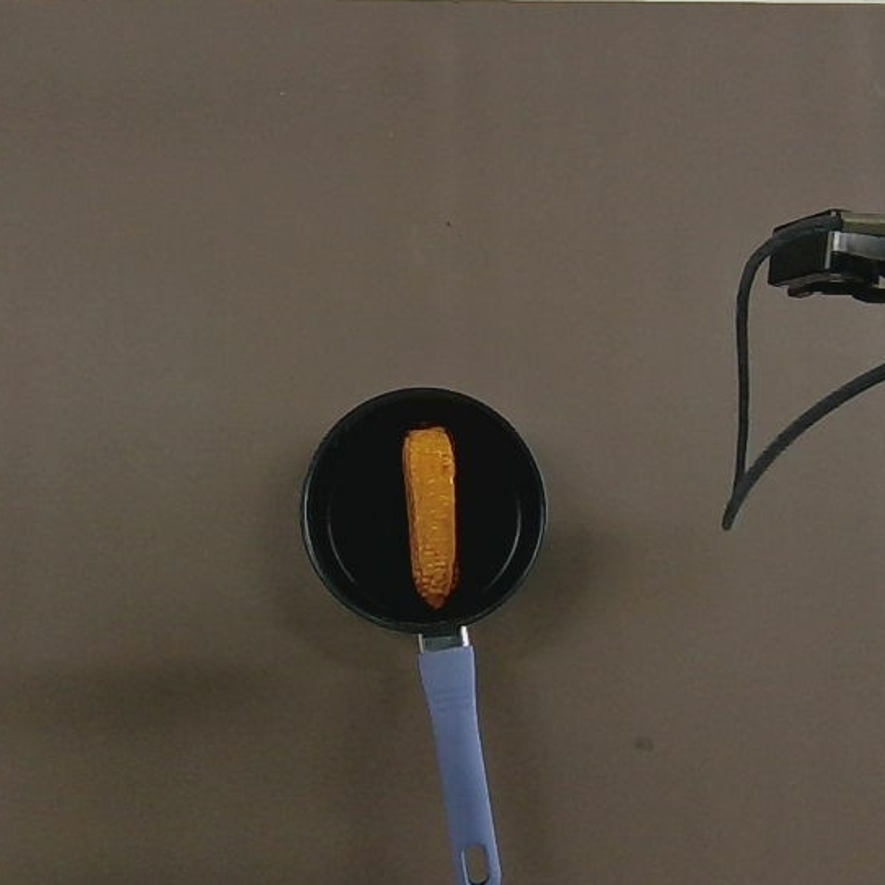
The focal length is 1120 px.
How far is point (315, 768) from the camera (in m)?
0.85
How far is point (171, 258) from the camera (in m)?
0.90
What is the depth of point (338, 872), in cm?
83.2
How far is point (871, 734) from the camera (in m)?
0.85
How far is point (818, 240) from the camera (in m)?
0.49
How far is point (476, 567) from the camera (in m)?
0.86
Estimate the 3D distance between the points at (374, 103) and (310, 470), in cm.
31.5
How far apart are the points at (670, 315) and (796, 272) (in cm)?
39.2
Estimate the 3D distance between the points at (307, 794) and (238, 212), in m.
0.46
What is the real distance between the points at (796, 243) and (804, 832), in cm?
52.8
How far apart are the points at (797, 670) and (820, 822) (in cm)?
11.4
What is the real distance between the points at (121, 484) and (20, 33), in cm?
38.8
